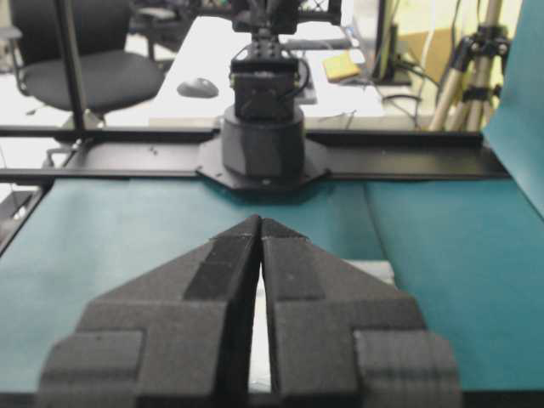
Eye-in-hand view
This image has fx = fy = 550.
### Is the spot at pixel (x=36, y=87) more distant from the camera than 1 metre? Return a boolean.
true

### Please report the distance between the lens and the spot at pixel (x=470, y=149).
0.870 metres

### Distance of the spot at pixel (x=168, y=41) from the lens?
2.746 metres

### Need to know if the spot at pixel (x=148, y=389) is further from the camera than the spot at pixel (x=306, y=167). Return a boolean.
false

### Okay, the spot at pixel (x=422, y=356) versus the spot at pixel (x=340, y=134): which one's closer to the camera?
the spot at pixel (x=422, y=356)

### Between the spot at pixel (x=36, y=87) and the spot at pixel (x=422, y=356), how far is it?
2.123 metres

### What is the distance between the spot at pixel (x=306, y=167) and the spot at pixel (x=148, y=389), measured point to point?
0.688 metres

